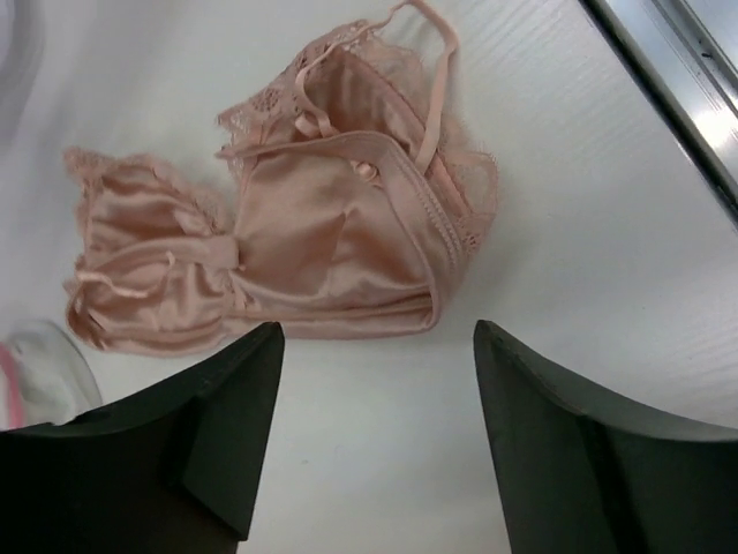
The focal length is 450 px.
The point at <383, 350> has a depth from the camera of 0.252 m.
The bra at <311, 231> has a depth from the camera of 0.229 m.
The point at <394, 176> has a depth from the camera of 0.193 m.
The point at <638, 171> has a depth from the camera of 0.174 m.
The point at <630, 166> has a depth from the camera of 0.175 m.
